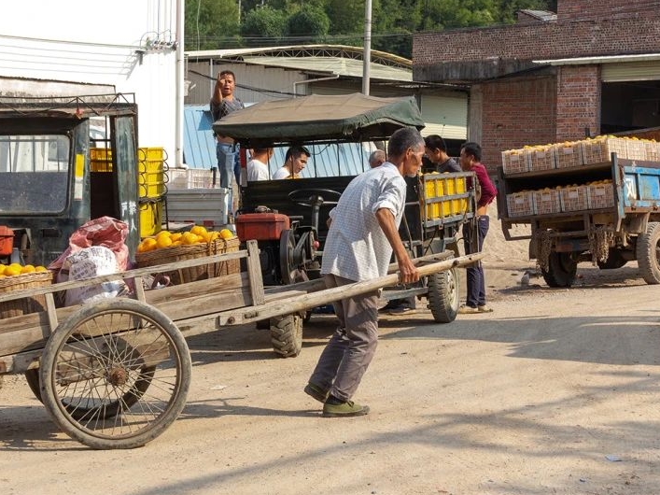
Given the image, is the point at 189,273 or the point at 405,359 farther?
the point at 405,359

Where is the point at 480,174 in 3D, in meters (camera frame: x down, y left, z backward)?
(-0.89, -1.83, -13.66)

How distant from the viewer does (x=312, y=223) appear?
11537 mm

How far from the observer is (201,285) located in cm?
727

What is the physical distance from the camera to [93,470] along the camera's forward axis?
628 centimetres

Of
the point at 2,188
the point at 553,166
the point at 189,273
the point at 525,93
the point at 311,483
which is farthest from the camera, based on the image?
the point at 525,93

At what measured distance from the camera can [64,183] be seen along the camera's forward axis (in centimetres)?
917

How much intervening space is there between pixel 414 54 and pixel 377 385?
1171 inches

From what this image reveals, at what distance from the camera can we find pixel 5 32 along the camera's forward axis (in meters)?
19.0

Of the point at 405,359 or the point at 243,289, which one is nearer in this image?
the point at 243,289

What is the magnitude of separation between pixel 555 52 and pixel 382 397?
2757cm

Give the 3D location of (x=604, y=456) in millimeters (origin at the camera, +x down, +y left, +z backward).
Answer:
(1208, -1588, -6551)

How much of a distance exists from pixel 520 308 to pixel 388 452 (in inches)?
291

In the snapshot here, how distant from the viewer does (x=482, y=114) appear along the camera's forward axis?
35.4m

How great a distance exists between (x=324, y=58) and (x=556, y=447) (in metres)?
40.1

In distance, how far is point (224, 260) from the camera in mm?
7344

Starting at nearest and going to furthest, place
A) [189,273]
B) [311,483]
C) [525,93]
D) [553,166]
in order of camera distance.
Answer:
[311,483] < [189,273] < [553,166] < [525,93]

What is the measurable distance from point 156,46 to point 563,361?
43.1 ft

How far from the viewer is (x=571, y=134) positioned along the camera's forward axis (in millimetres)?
31717

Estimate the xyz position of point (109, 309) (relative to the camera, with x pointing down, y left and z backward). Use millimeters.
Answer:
(376, 1334, -6727)

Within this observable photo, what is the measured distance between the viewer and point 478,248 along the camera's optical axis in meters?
13.8

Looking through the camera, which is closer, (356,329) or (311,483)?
(311,483)

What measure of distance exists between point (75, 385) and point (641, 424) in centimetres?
372
